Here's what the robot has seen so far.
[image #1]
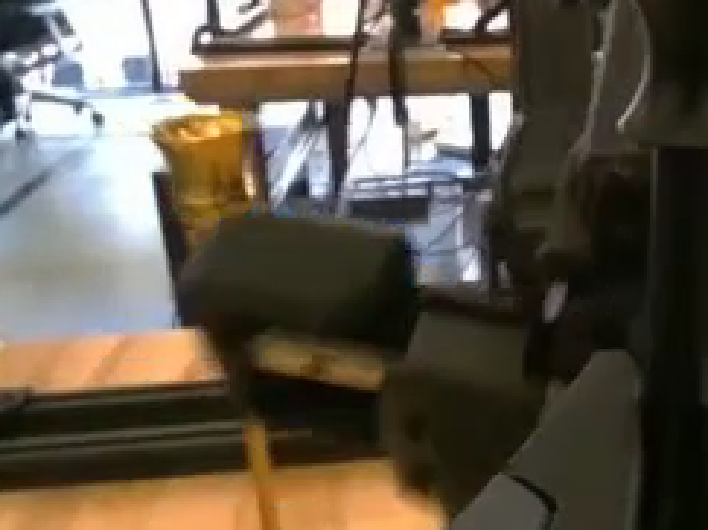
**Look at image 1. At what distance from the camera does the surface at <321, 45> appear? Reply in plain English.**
1.84 metres from the camera.

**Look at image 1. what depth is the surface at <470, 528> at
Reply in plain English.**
Close to 0.07 metres.

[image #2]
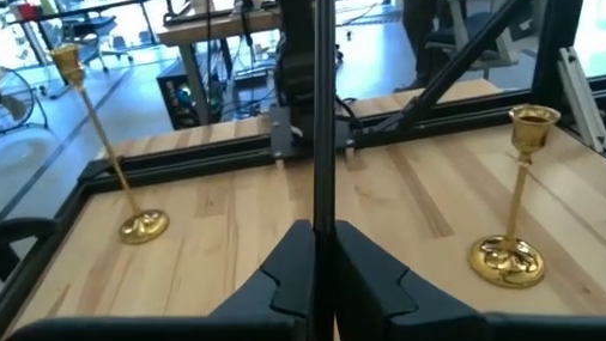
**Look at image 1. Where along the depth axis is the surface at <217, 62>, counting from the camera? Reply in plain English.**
1.86 metres from the camera.

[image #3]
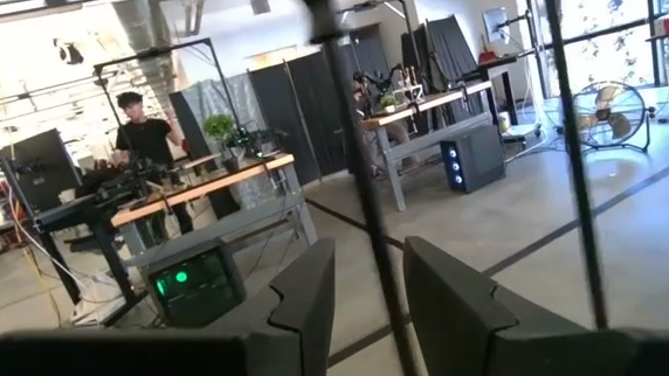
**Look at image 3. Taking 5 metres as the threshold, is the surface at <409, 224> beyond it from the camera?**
No.

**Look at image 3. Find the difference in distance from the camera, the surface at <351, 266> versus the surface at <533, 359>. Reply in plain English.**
By about 2.65 metres.

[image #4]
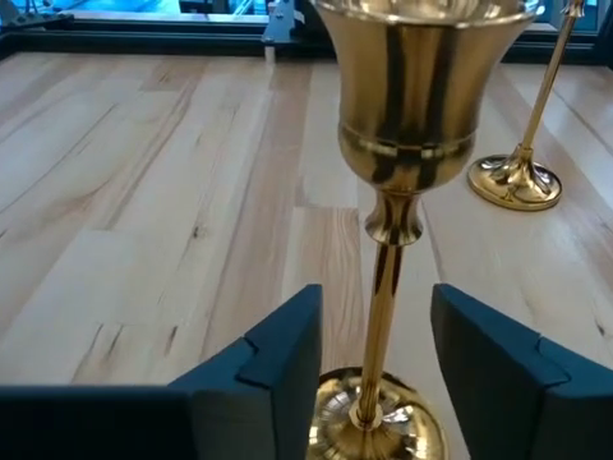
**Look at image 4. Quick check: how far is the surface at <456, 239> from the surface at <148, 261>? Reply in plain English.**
roughly 0.19 metres

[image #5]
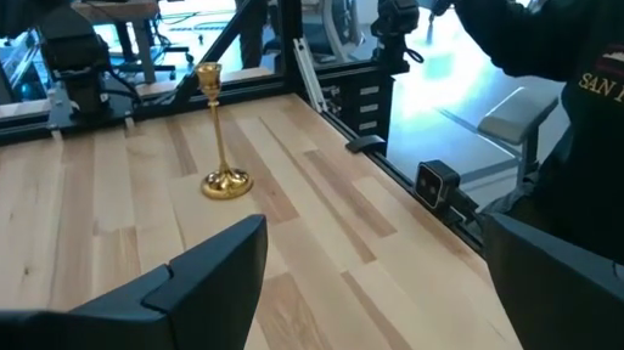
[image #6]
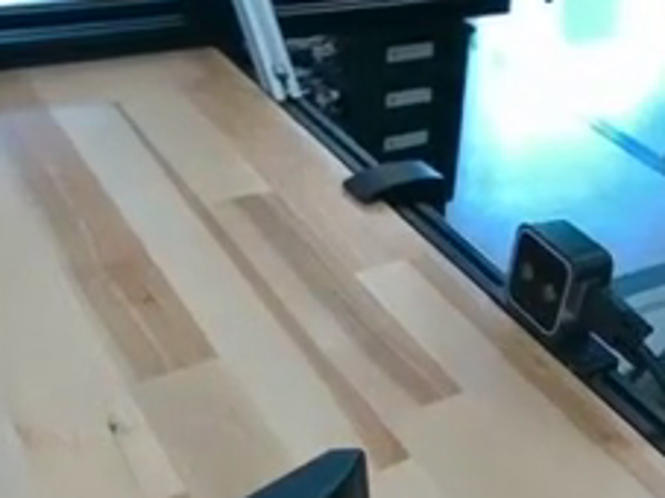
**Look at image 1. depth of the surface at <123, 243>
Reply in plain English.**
Approximately 3.42 metres.

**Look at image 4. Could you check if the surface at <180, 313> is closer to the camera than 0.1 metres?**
No.

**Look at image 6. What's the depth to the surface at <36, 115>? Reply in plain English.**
The surface at <36, 115> sits about 0.71 metres away.

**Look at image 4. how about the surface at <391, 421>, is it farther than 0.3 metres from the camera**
No.

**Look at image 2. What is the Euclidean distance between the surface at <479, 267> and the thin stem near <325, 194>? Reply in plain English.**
Just about 0.36 metres.

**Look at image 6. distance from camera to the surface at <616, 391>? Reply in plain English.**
0.45 metres from the camera.

